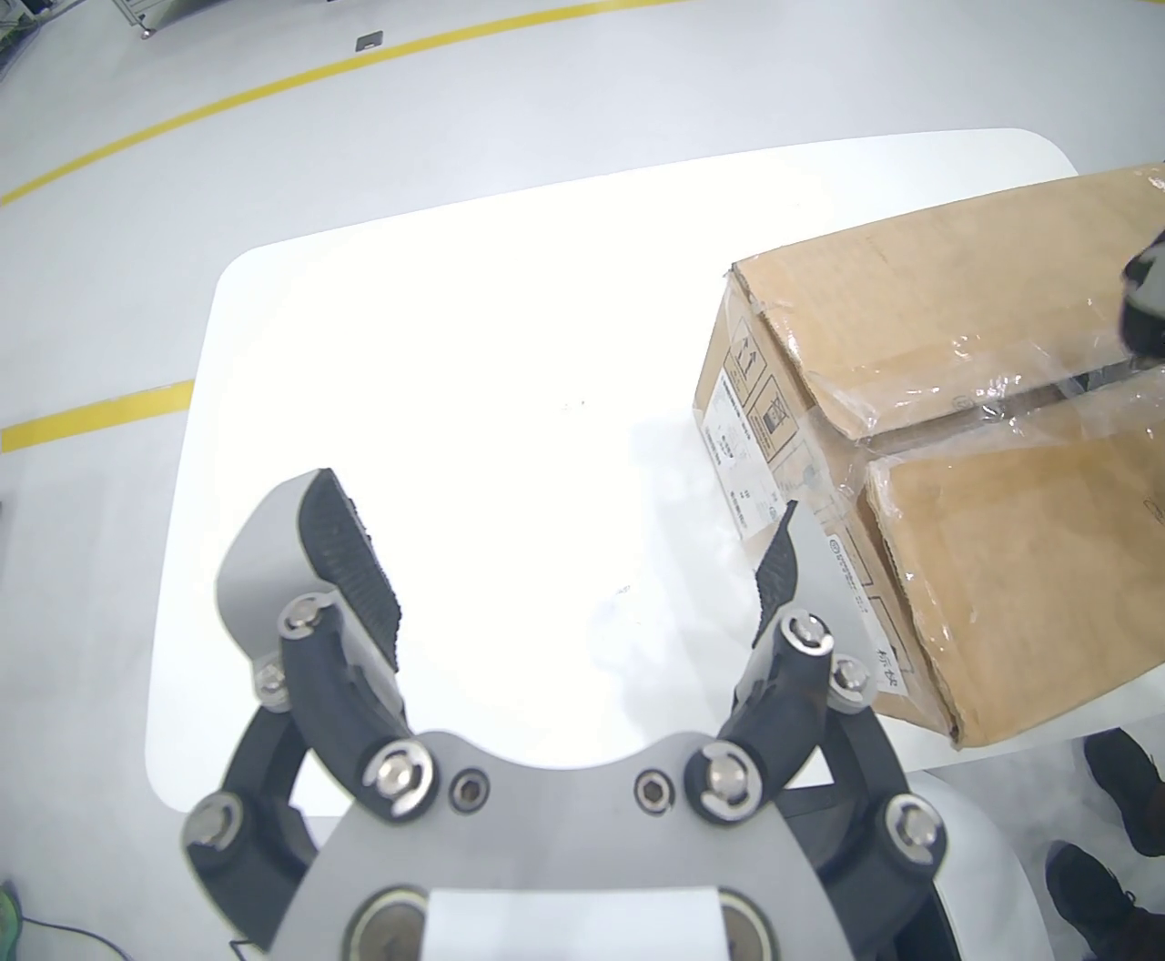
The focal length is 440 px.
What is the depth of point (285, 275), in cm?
49.1
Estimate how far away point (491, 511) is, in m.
0.38
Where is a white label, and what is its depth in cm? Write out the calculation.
Pixel: (750, 489)
Edge pixels: (710, 400), (766, 526)
Apparent size = √((766 - 710)² + (526 - 400)²) = 138 px
Physical size ≈ 9.8 cm
Depth = focal length × physical size / apparent size = 440 × 9.8 / 138 = 31.2 cm
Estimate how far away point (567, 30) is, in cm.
152.3
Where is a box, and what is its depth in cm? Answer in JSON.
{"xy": [856, 348], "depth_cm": 19.9}
